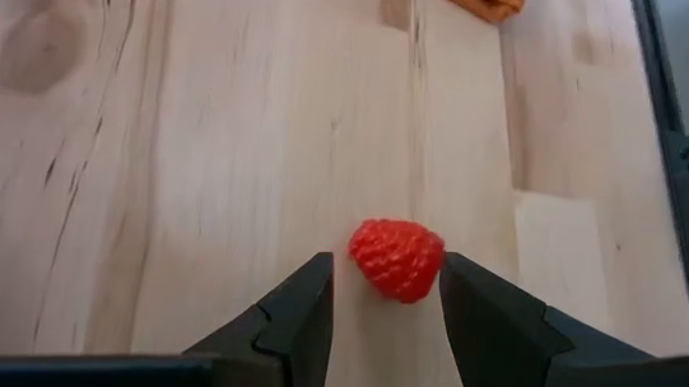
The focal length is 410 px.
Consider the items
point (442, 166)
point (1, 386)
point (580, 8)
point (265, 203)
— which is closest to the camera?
point (1, 386)

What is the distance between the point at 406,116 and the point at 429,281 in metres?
0.062

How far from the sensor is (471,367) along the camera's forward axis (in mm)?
83

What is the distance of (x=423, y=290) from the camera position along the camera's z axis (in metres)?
0.112

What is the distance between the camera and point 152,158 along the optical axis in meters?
0.113

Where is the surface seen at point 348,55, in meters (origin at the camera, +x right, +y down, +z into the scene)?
(0.001, -0.048, 0.145)

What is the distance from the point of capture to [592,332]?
6.3 cm

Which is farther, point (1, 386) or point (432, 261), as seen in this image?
point (432, 261)

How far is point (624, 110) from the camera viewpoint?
0.192m

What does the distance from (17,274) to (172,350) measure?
0.128ft

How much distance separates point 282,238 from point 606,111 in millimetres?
164

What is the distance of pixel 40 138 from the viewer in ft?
0.345

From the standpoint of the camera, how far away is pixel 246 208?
0.388ft

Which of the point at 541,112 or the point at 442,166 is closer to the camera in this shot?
the point at 442,166

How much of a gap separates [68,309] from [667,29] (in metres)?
0.299

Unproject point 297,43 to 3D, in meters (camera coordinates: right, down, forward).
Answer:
(-0.016, -0.050, 0.139)

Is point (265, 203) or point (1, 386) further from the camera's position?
point (265, 203)

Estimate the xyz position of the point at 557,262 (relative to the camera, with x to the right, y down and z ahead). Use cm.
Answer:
(8.1, 2.6, 15.2)

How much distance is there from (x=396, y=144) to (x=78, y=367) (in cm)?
11.9

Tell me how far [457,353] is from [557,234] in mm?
89

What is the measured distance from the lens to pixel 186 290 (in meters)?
0.107

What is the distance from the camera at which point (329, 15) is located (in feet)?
0.481

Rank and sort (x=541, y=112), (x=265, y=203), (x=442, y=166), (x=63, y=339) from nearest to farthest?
1. (x=63, y=339)
2. (x=265, y=203)
3. (x=442, y=166)
4. (x=541, y=112)
